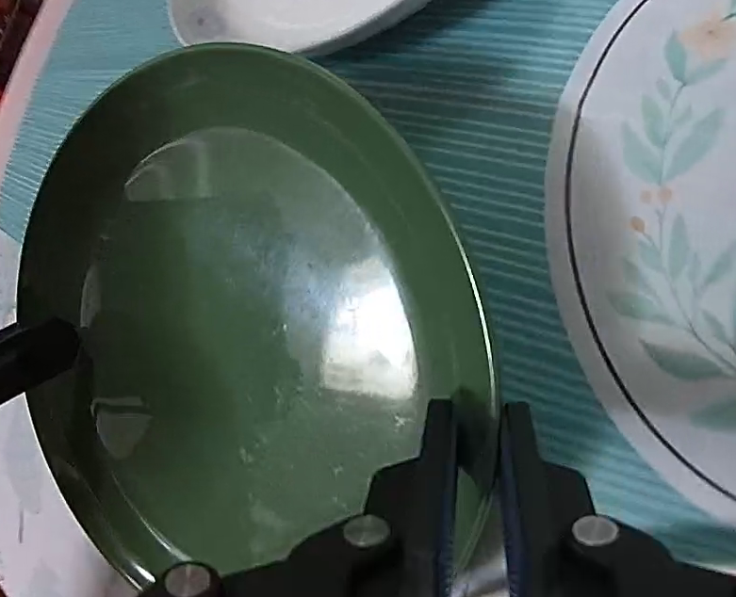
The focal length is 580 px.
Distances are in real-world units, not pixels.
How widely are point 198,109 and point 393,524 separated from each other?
0.13 metres

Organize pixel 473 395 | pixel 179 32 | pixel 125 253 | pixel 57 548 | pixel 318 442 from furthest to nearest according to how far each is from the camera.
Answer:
pixel 57 548
pixel 179 32
pixel 125 253
pixel 318 442
pixel 473 395

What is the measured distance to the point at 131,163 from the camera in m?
0.18

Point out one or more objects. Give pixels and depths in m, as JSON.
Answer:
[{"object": "green plate", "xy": [254, 298], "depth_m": 0.162}]

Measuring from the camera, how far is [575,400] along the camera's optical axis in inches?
5.87

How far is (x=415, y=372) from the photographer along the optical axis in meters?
0.14

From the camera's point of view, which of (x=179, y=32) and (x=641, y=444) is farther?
(x=179, y=32)

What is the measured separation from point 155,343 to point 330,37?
0.372 feet

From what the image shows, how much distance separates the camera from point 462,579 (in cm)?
15.9

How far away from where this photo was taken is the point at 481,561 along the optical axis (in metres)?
0.16

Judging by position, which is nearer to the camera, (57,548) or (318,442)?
(318,442)

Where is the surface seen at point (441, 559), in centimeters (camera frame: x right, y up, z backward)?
(1.0, -3.9, -7.9)

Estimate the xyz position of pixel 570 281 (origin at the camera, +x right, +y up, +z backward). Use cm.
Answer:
(5.6, 0.5, -15.4)

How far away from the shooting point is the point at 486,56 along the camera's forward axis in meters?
0.18

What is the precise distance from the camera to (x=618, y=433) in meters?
0.14

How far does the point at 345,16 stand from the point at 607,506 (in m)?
0.19

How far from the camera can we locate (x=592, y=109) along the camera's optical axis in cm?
15.6

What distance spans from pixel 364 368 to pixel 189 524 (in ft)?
0.29
